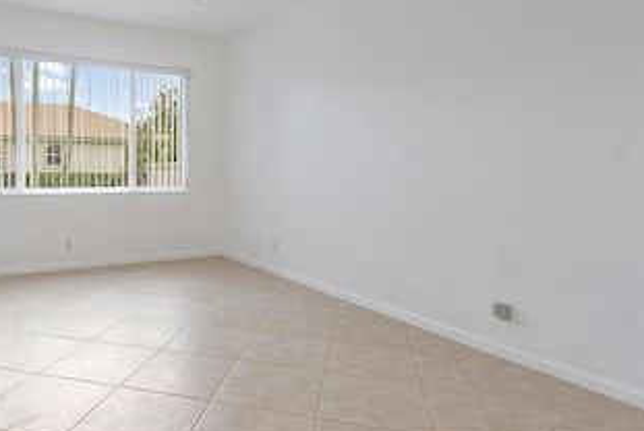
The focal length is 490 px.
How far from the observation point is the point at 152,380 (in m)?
2.56

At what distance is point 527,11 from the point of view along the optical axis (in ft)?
10.3

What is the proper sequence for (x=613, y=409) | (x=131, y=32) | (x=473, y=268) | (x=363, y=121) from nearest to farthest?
(x=613, y=409) < (x=473, y=268) < (x=363, y=121) < (x=131, y=32)

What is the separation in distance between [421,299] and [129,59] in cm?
403

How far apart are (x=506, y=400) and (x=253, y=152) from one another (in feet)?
12.0

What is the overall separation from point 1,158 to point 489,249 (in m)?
4.60

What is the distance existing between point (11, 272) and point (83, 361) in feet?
8.61

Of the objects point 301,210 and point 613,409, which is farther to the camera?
point 301,210

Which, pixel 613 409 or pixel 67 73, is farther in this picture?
pixel 67 73

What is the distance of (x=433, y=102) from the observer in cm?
366

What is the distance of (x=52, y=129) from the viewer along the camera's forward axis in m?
4.86

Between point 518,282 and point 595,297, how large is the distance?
41 cm

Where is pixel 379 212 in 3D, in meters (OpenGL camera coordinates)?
(0.40, 0.04, -4.08)

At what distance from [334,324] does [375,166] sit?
1.29 metres

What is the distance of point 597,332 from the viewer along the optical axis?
2959 mm

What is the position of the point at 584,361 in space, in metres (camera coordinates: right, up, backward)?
(1.34, -0.77, -3.02)

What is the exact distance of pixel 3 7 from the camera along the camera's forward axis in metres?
4.27

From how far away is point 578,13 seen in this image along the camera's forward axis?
2.92 m

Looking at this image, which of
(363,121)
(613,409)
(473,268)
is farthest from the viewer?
(363,121)

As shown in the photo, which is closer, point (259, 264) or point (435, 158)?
point (435, 158)

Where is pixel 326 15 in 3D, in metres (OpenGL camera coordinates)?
(-0.02, 1.85, -4.47)

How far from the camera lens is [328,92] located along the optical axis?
450 centimetres

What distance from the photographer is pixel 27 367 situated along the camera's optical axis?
8.38 feet
